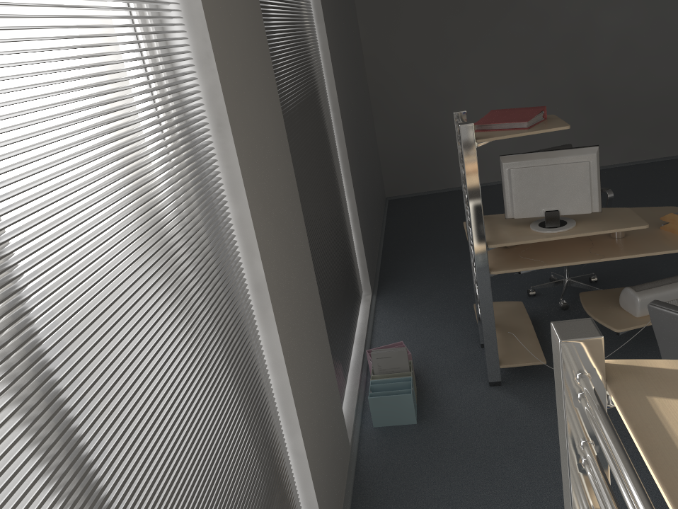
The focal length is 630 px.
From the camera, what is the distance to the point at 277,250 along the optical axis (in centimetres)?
239

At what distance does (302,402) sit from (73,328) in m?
1.45

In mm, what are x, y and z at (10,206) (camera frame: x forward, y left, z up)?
(1019, 535, 79)

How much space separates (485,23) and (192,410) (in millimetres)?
6769

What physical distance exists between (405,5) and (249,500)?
656cm

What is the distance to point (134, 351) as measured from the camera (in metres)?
1.37

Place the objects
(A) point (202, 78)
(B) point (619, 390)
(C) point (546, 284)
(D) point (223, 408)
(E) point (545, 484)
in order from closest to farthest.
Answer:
(B) point (619, 390), (D) point (223, 408), (A) point (202, 78), (E) point (545, 484), (C) point (546, 284)

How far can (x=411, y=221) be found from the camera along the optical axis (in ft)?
23.2

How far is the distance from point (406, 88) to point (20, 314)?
7.06 meters

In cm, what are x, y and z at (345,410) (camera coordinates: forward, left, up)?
(369, -4, -91)

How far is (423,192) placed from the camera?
8022 millimetres

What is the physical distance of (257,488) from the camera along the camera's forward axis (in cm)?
201

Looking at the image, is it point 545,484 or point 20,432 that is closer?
point 20,432

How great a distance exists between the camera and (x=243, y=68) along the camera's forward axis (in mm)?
2252

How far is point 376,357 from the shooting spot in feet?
12.2

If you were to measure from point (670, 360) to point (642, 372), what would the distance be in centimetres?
6

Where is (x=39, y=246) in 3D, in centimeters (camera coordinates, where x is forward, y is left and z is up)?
(107, 51, 1)

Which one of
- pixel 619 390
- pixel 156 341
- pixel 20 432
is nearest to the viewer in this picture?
pixel 20 432

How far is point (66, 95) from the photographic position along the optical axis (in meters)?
1.44

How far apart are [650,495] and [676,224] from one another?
1.52 m

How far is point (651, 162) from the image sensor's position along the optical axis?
757 cm

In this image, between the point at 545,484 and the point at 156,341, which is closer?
the point at 156,341

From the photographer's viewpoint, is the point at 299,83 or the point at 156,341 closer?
the point at 156,341
